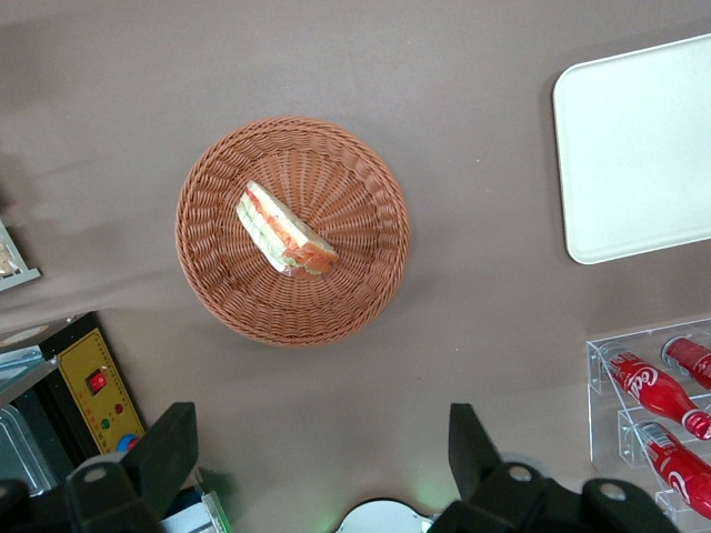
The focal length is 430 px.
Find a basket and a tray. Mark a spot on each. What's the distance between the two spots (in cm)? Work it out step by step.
Basket: pixel (367, 277), depth ≈ 59.2 cm
Tray: pixel (639, 154), depth ≈ 57.6 cm
Offset in the image plane ≈ 40.2 cm
Depth offset = 59.2 − 57.6 = 1.6 cm
Distance = √(offset in the image plane² + depth offset²) = √(40.2² + 1.6²) = 40.2 cm
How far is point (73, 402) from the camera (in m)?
0.53
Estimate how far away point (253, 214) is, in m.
0.53
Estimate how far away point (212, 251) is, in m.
0.58
